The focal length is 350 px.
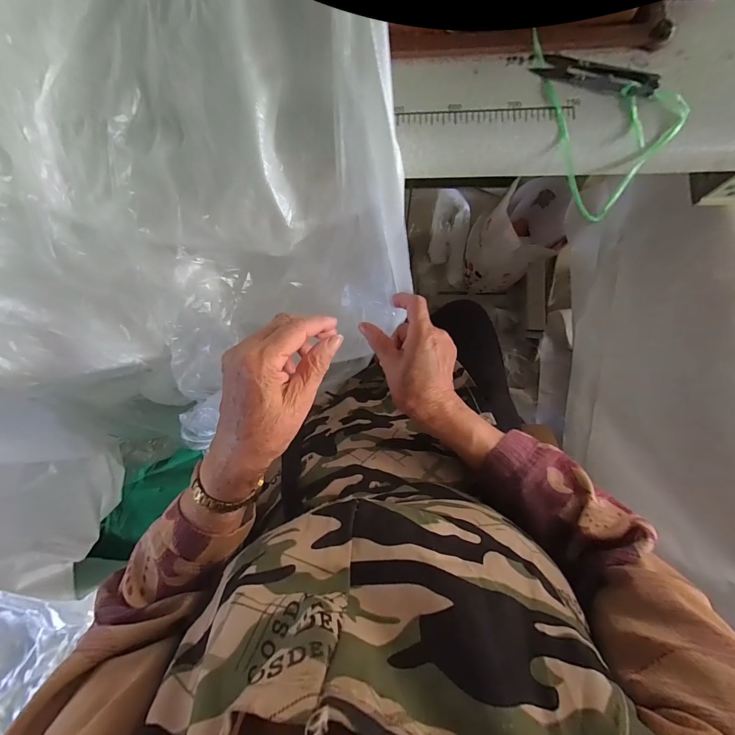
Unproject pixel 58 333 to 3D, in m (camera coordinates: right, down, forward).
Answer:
(-0.311, -0.035, 0.356)

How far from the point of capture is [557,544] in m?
0.30

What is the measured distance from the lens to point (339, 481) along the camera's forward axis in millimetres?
344

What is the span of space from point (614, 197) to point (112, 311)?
1.736 feet

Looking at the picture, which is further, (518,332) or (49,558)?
(518,332)

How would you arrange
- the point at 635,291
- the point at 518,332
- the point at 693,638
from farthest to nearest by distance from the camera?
the point at 518,332 > the point at 635,291 > the point at 693,638

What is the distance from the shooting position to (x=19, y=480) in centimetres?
56.4

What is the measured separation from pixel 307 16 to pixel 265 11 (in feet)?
0.11

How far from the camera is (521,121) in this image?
31.1cm

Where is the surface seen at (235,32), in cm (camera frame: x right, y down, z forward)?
(-10.6, -26.8, 28.4)

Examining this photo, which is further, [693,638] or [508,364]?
[508,364]

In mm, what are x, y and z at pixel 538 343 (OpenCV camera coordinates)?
(461, -65, 954)

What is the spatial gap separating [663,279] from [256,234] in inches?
23.07

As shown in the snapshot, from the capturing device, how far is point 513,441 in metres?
0.35

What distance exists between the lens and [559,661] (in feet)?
0.54

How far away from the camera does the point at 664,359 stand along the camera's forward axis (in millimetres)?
511

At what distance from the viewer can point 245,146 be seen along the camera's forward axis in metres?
0.32

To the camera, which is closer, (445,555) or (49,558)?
(445,555)

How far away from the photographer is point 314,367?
265mm

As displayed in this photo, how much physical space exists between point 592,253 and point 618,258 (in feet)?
0.19

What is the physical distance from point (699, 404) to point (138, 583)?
0.67 metres

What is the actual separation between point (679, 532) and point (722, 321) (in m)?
0.29

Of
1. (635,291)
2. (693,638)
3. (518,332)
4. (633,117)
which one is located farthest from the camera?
(518,332)
